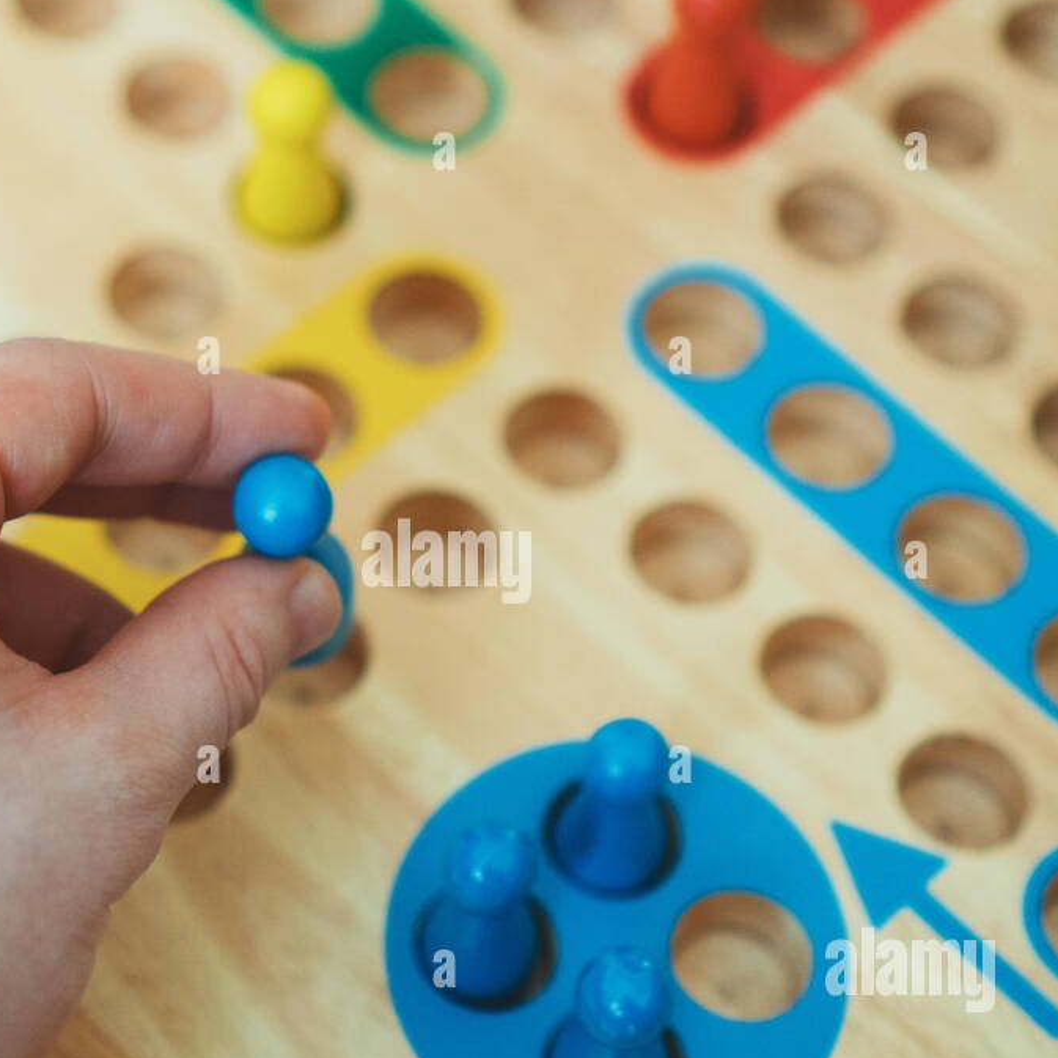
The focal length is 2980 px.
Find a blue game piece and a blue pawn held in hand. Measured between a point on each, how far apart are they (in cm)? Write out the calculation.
Blue game piece: at (615, 1044), depth ≈ 41.9 cm
Blue pawn held in hand: at (296, 529), depth ≈ 41.4 cm
Offset in the image plane ≈ 8.5 cm
Depth offset = 41.9 − 41.4 = 0.5 cm
Straight-line distance = √(offset in the image plane² + depth offset²) = √(8.5² + 0.5²) = 8.5 cm
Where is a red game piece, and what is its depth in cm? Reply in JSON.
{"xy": [703, 60], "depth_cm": 50.2}
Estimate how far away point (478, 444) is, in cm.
48.1
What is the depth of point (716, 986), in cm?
45.3
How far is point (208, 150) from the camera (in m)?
0.507
